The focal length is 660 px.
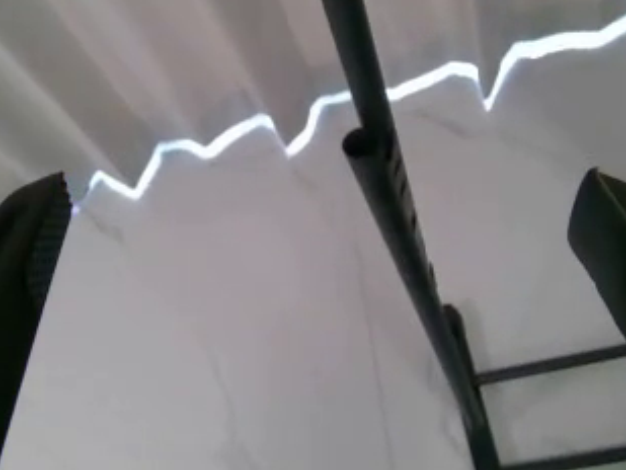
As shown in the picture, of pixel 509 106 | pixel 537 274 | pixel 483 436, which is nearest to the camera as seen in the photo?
pixel 483 436

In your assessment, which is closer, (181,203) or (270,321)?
(270,321)

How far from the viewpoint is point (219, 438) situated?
1.136 meters

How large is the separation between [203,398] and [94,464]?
232mm

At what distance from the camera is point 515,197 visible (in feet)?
3.954

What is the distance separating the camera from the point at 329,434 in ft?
3.583

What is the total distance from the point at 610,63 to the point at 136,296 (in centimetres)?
103.2

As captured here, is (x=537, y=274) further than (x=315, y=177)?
No

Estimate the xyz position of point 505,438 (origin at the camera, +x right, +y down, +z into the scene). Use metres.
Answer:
(0.287, 0.306, 1.020)

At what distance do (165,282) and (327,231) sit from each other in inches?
13.57

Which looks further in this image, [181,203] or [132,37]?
[181,203]

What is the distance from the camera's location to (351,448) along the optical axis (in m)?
1.072

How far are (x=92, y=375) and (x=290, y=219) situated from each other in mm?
493

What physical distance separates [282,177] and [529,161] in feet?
1.577

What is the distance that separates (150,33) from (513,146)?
71.2 cm

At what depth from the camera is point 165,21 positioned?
1187mm

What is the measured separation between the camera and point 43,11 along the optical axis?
111.4cm

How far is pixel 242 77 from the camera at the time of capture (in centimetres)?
131.9

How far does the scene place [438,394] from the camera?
3.523ft

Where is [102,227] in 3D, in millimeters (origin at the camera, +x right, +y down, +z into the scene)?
(-469, -15, 1435)

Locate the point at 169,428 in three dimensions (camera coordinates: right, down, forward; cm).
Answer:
(-25.7, 34.5, 116.7)

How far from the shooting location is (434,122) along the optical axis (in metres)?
1.328

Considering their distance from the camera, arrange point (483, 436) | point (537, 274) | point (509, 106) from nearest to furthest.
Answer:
1. point (483, 436)
2. point (537, 274)
3. point (509, 106)
